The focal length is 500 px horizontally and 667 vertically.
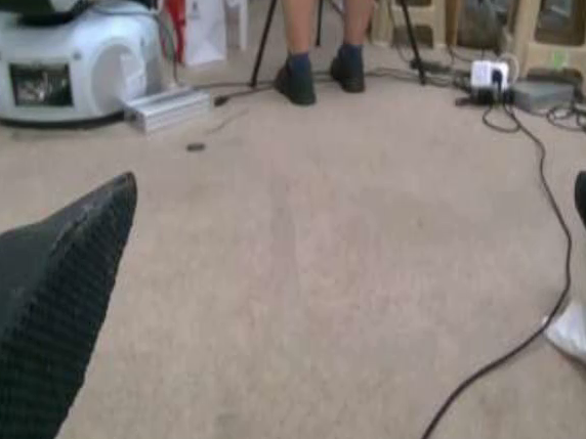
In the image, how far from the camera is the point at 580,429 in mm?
695

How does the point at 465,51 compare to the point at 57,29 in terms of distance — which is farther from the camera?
the point at 465,51

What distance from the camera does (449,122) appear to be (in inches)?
61.47

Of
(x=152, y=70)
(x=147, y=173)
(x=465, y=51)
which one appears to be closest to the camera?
(x=147, y=173)

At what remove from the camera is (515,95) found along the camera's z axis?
171.9cm

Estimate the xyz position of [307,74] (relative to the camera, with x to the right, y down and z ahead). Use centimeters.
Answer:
(5.1, -36.1, 162.6)

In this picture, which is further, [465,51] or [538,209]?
[465,51]

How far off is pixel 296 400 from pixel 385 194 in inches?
22.35

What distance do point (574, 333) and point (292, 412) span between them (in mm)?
472

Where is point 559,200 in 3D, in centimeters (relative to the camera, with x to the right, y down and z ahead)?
(65.1, -3.6, 119.1)

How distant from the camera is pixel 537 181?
49.76 inches

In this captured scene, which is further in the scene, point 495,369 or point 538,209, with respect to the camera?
point 538,209

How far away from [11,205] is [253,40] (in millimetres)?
1294

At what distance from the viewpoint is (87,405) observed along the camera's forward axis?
28.13 inches

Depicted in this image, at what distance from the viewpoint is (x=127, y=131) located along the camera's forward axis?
143.0 cm

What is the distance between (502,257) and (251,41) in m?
1.480

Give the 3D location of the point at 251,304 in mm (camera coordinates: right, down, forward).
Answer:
(-71, 109, 887)

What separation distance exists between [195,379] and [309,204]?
48.2 centimetres

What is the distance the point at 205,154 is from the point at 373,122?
1.747 feet

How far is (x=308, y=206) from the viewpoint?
1143 mm

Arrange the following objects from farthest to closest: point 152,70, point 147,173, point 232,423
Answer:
point 152,70 → point 147,173 → point 232,423

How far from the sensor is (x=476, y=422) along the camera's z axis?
704 millimetres

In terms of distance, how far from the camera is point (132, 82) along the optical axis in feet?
4.872
